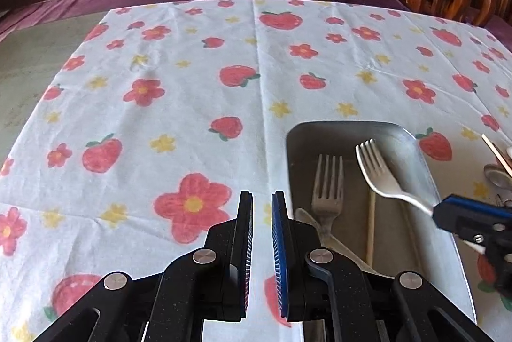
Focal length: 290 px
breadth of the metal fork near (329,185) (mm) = 28
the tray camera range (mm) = 225
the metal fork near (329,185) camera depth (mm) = 250
